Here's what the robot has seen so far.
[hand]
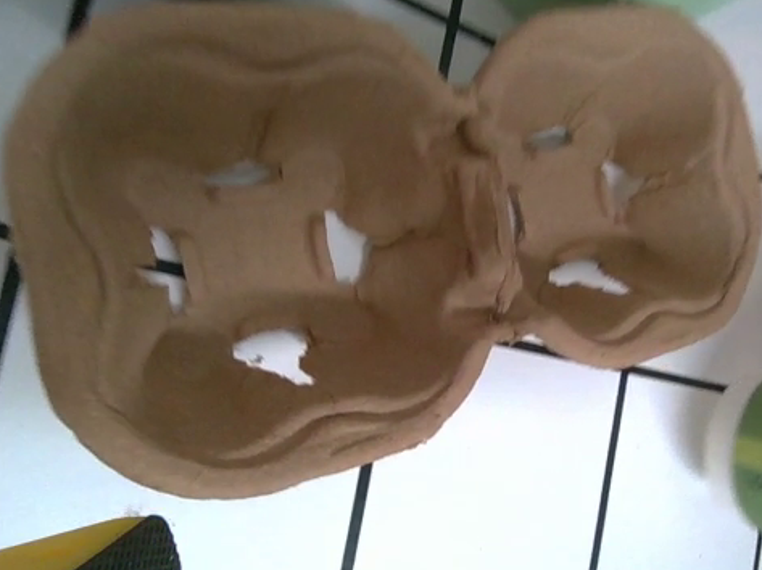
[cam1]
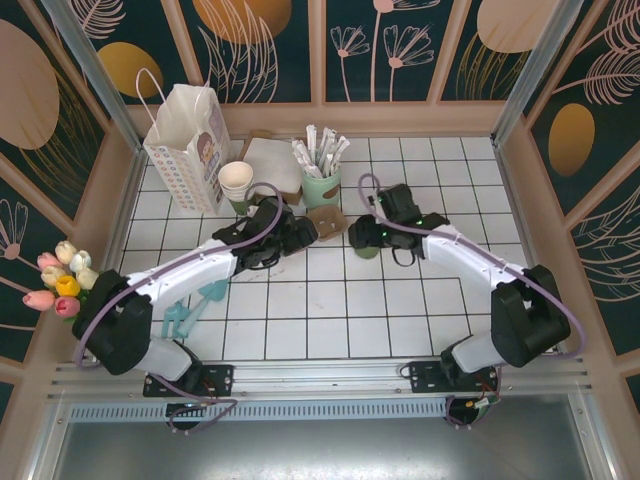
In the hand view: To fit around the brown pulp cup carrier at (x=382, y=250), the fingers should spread 102 mm.
